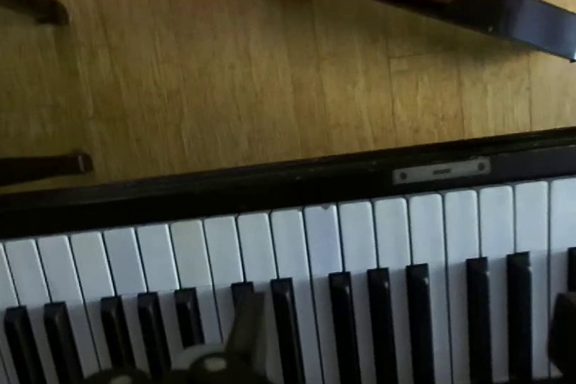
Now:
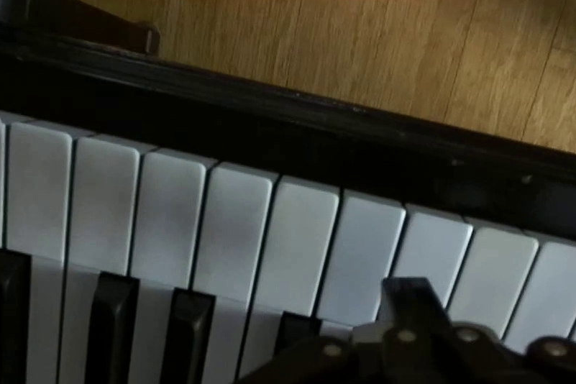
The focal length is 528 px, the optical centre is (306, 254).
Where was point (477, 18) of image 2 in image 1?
[323, 57]
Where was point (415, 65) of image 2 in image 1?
[290, 108]
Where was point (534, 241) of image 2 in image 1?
[198, 220]
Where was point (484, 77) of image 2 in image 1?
[346, 98]
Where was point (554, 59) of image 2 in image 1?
[395, 66]
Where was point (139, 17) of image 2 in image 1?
[70, 148]
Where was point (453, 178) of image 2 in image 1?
[161, 203]
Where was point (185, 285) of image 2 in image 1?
[47, 301]
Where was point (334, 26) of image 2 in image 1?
[217, 102]
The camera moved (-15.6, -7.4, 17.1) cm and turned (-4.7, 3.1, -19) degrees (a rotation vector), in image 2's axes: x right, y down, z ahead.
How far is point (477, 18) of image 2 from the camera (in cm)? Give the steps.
In image 1: (323, 57)
Lens distortion: small
Without the rotation = (323, 57) rotated by (4.7, -3.1, 19) degrees = (367, 20)
Parallax in x = 367 - 477 = -110 px
Pixels from centre = 367 - 306 = 61 px
Depth = (focal length · move right - pixels from centre · move ahead) / parallax = (528 · (-15.6) - 61 · 17.1) / (-110) = (-8236.8 - 1043.1) / (-110) = -9279.9 / (-110) = 84.4 cm
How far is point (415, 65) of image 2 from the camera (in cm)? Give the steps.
In image 1: (290, 108)
Lens distortion: small
Without the rotation = (290, 108) rotated by (4.7, -3.1, 19) degrees = (318, 59)
Parallax in x = 318 - 415 = -97 px
Pixels from centre = 318 - 306 = 12 px
Depth = (focal length · move right - pixels from centre · move ahead) / parallax = (528 · (-15.6) - 12 · 17.1) / (-97) = (-8236.8 - 205.2) / (-97) = -8442 / (-97) = 87.0 cm
